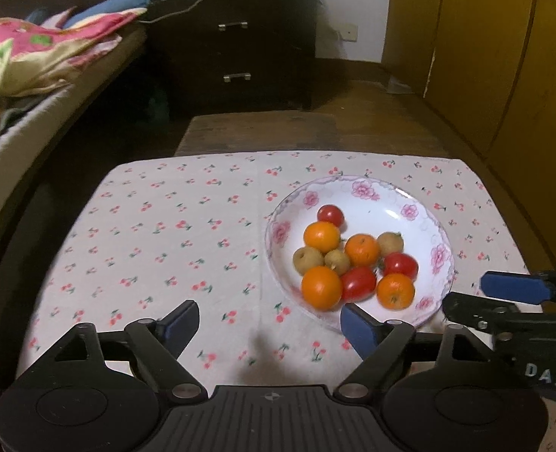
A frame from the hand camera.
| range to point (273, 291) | 10 inches. |
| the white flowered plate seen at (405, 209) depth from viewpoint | 12 inches. |
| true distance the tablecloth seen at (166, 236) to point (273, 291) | 5 inches. |
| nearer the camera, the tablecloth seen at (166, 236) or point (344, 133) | The tablecloth seen at (166, 236). |
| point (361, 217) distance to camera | 12 inches. |
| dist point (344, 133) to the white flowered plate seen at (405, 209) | 29 inches. |
